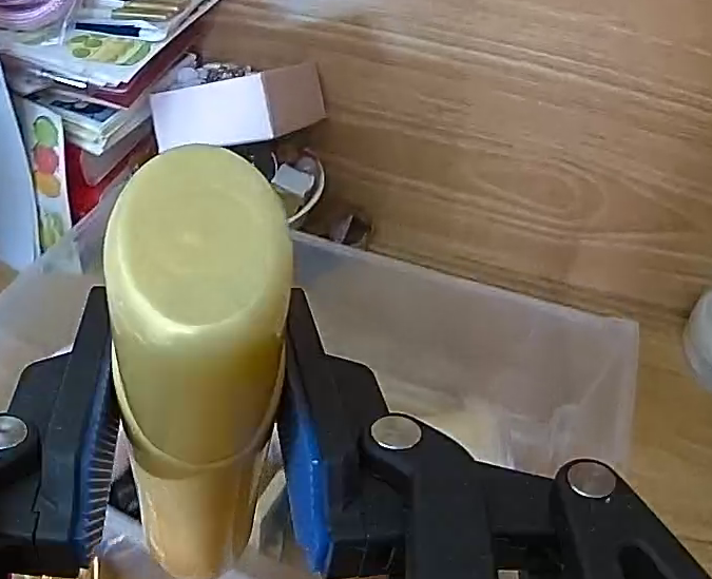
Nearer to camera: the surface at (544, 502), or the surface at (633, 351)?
the surface at (544, 502)

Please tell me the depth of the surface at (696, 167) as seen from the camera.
32.8 centimeters

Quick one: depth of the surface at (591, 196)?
36.0 centimeters

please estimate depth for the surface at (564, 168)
35.4 centimeters

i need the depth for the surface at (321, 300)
31.8 centimeters

